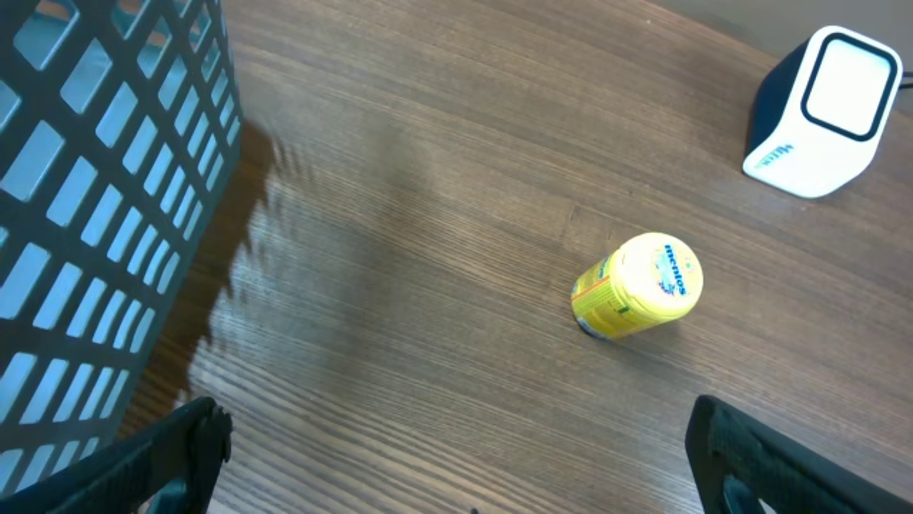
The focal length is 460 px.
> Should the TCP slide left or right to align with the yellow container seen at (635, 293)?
right
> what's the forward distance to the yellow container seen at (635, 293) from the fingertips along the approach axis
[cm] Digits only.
17.4
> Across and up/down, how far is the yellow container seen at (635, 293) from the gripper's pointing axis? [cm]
right by 11.0 and down by 7.2
